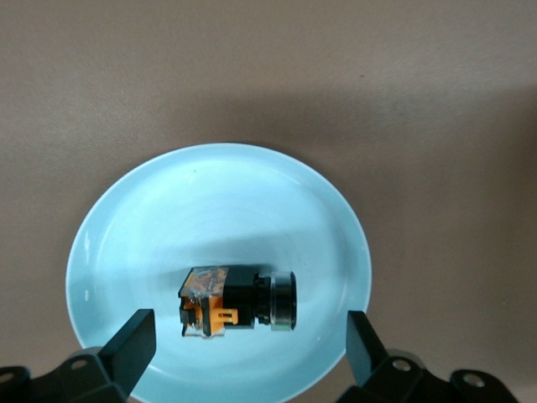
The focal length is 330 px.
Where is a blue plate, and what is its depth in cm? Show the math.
Pixel: (207, 205)
Endpoints: (67, 273), (370, 273)
Span in the image = 370 - 67 = 303 px
Actual span ≈ 18.3 cm
Distance = focal length × actual span / span in the image = 330 × 18.3 / 303 = 19.9 cm
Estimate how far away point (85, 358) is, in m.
0.107
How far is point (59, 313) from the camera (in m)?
0.209
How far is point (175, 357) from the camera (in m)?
0.225
